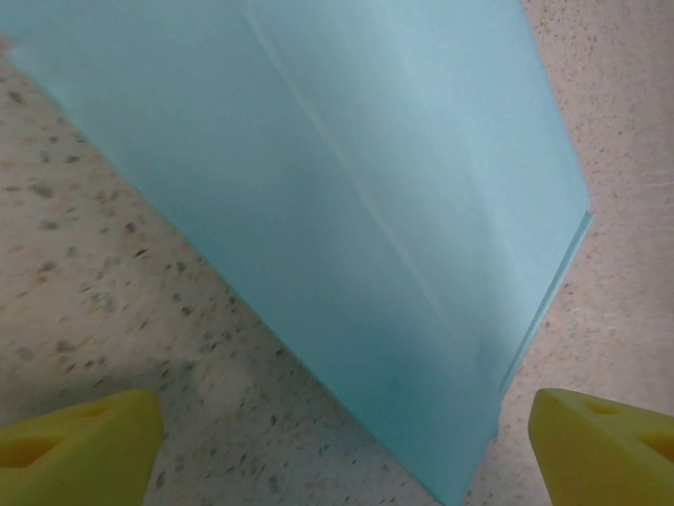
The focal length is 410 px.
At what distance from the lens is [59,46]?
0.306 feet

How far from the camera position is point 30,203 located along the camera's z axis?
94 mm

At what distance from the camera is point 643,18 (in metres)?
0.324

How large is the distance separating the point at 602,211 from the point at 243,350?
0.276 m

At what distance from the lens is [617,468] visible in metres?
0.065

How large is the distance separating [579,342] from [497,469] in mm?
110

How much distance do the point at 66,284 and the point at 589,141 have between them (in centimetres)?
30.1

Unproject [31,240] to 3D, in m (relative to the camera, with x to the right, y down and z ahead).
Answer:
(-0.071, -0.004, 0.094)

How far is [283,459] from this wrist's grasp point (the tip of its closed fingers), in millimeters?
58

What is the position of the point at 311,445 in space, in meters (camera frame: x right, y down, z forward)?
(-0.010, 0.066, 0.143)

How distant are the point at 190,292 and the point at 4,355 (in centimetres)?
4.3

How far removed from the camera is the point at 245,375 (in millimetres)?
128

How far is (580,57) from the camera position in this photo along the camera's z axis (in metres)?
0.259

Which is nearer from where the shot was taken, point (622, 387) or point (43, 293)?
point (43, 293)

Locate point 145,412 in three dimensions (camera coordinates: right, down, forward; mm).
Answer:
(-41, 33, 88)

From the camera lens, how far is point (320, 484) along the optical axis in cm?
14.6

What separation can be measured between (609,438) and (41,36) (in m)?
0.139

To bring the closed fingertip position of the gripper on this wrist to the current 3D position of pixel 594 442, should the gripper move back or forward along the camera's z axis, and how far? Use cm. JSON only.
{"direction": "back", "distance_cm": 2.2}

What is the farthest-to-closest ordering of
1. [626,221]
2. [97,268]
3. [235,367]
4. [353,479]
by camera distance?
[626,221]
[353,479]
[235,367]
[97,268]

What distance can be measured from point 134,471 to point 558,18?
0.297 m

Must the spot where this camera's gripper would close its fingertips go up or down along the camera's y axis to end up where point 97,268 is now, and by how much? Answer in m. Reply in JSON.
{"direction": "up", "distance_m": 0.032}

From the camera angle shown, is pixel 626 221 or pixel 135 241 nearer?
pixel 135 241

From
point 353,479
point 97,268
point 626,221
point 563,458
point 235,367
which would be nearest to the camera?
point 563,458

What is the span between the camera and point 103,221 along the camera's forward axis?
10.3 centimetres

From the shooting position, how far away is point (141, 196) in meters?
0.108

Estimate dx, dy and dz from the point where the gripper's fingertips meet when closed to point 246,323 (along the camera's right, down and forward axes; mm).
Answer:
(-30, -14, 34)

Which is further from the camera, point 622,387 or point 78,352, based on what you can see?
point 622,387
